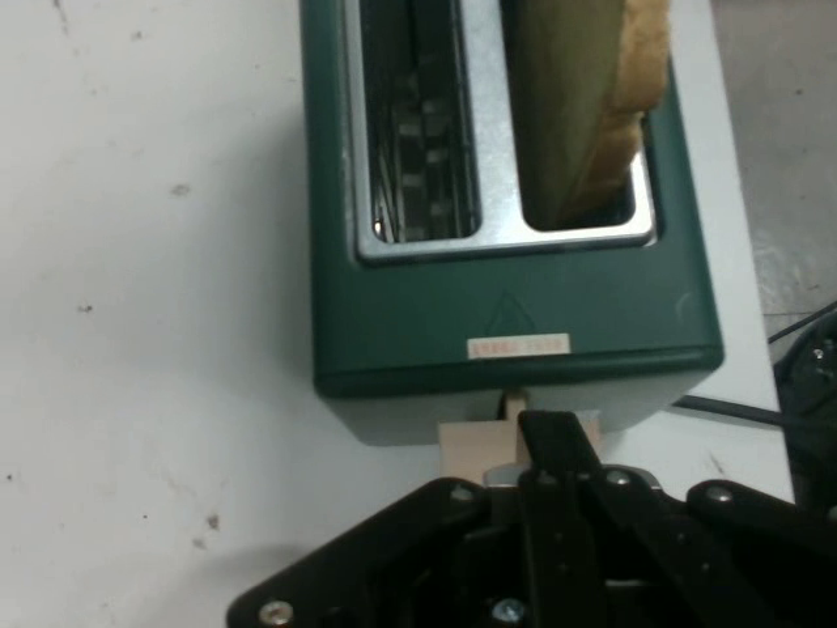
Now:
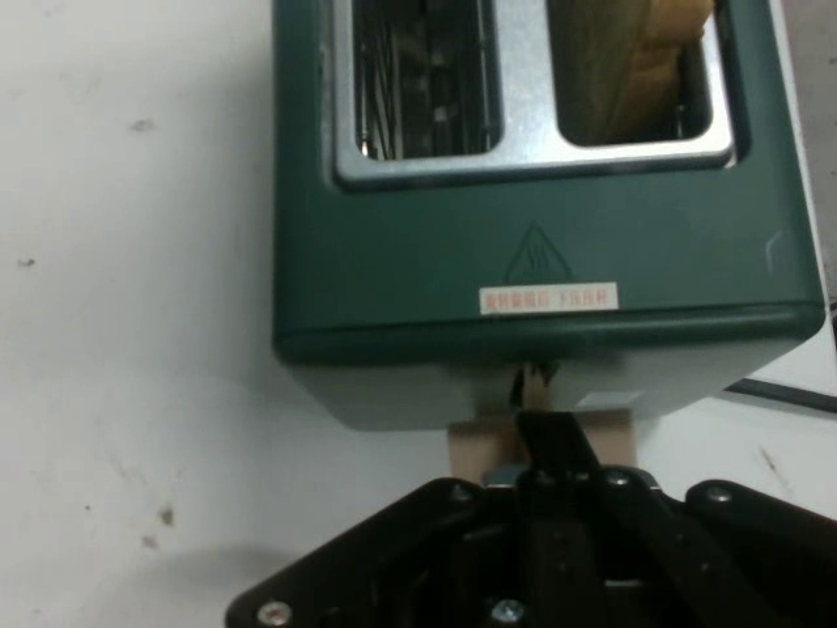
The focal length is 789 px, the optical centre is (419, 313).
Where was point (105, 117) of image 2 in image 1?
[148, 182]
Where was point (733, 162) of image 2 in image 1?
[653, 241]
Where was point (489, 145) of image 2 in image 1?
[473, 228]
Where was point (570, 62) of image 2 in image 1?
[537, 151]
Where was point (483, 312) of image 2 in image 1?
[470, 357]
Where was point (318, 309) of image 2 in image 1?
[347, 357]
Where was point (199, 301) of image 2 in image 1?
[234, 339]
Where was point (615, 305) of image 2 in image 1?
[567, 350]
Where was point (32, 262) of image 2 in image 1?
[90, 308]
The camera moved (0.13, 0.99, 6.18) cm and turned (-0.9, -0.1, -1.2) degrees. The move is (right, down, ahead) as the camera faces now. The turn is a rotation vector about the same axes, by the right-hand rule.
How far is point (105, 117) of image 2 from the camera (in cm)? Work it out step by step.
Match in image 1: (148, 182)
Lens distortion: small
Corrected for the turn = (148, 182) rotated by (0.9, 0.1, 1.2) degrees = (152, 164)
Shift in x = 152 - 105 = 47 px
Pixels from centre = 152 - 419 = -267 px
Depth = (focal length * move right - pixels from centre * move ahead) / shift = (789 * 0.13 - (-267) * 6.18) / 47 = (102.57 - (-1650.06)) / 47 = 1752.63 / 47 = 37.3 cm
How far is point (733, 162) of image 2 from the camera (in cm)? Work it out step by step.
Match in image 1: (653, 241)
Lens distortion: small
Corrected for the turn = (653, 241) rotated by (0.9, 0.1, 1.2) degrees = (656, 233)
Shift in x = 656 - 733 = -77 px
Pixels from centre = 656 - 419 = 237 px
Depth = (focal length * move right - pixels from centre * move ahead) / shift = (789 * 0.13 - 237 * 6.18) / (-77) = (102.57 - 1464.66) / (-77) = -1362.09 / (-77) = 17.7 cm
